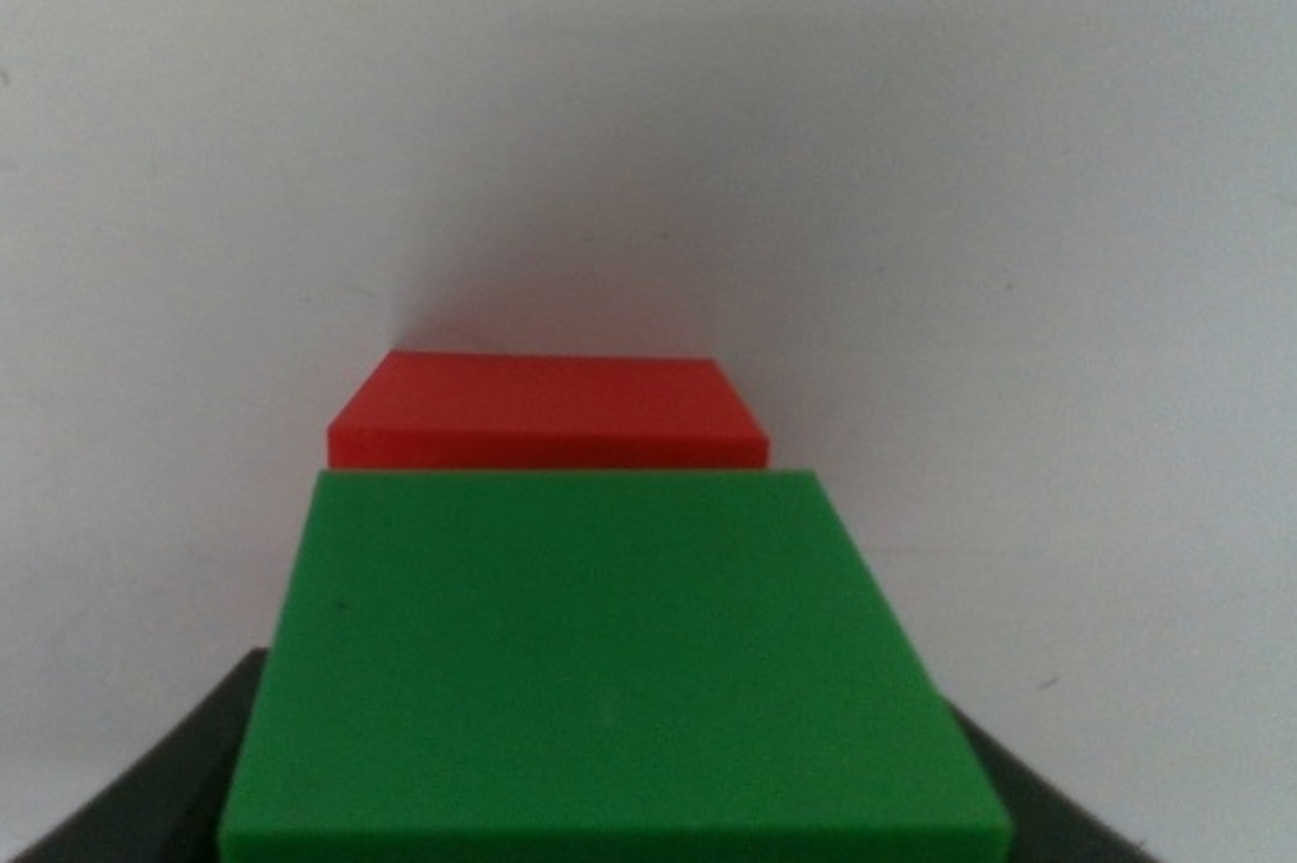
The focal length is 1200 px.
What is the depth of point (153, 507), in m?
0.185
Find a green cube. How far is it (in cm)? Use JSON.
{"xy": [611, 680], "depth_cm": 8.8}
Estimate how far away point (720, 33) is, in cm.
16.7
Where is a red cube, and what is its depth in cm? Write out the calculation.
Pixel: (547, 411)
Edge pixels: (342, 410), (749, 410)
Span in the image = 749 - 342 = 407 px
True span ≈ 5.1 cm
Distance from the camera = focal length · true span / span in the image = 1200 · 5.1 / 407 = 15.0 cm
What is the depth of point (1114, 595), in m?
0.179
